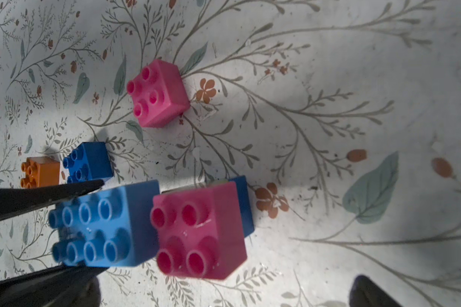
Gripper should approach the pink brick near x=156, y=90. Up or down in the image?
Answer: up
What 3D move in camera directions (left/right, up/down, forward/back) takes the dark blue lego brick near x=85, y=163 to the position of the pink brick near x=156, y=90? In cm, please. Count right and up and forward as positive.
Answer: (7.2, 4.5, -5.1)
